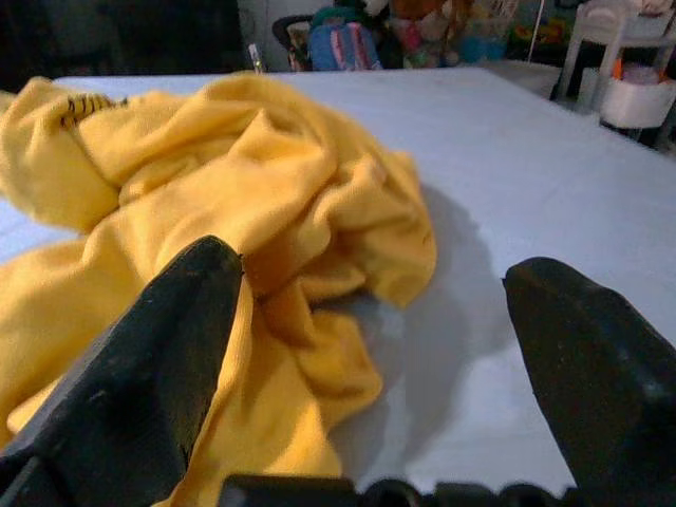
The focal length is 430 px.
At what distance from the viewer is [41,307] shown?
0.150 m

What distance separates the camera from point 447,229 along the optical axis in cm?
29.8

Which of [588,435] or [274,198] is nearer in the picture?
[588,435]

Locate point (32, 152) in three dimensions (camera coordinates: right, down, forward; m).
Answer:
(-0.159, -0.051, 0.224)

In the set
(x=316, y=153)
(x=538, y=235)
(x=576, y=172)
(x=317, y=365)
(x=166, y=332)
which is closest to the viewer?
(x=166, y=332)

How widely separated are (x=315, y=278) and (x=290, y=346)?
36 millimetres

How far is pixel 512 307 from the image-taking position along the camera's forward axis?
103 millimetres

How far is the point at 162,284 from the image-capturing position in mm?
75

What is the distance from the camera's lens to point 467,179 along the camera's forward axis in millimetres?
371

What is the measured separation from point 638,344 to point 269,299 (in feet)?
0.376

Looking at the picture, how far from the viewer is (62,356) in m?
0.148

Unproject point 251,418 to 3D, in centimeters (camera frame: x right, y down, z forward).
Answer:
(-2.5, 4.9, 12.5)

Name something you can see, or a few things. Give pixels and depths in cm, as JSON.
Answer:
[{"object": "yellow shirt", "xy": [255, 211], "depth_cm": 16.0}]

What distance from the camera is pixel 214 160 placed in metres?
0.225

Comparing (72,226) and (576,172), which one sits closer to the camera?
(72,226)

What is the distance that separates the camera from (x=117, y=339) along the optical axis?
0.063 metres

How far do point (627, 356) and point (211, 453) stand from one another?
10.3 centimetres

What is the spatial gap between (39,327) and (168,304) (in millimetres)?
109
